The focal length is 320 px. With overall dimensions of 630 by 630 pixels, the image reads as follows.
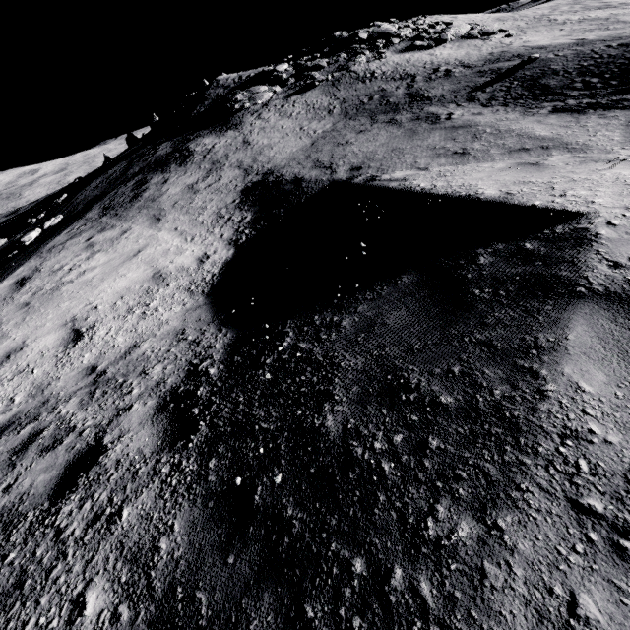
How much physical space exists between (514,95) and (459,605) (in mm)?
13948

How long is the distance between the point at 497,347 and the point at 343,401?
48.9 inches

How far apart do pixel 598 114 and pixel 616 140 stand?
214cm

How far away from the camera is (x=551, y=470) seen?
156 cm

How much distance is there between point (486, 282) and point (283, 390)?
2238 mm

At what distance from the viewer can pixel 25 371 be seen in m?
5.20

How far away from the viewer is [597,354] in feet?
6.43

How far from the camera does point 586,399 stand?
178 cm

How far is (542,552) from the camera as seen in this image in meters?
1.34

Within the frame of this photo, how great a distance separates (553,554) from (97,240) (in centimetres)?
1226

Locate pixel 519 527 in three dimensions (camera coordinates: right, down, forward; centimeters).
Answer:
(93, 97, 144)

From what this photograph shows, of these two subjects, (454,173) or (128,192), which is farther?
(128,192)

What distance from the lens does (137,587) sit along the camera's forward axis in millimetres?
2020

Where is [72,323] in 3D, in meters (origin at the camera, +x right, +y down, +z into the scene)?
(-4.76, 0.16, 6.18)

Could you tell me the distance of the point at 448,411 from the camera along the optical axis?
2.08m

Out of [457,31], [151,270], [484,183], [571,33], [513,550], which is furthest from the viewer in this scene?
[457,31]

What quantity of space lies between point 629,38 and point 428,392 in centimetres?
1677

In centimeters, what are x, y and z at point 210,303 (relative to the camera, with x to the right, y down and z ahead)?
(-209, -23, 629)

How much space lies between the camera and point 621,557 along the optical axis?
1265mm

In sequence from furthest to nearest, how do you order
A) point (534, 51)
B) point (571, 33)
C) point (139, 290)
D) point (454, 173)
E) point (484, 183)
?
point (571, 33), point (534, 51), point (139, 290), point (454, 173), point (484, 183)

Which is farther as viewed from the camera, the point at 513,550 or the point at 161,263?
the point at 161,263

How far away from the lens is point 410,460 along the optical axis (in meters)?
1.93

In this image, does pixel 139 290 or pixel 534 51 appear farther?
pixel 534 51
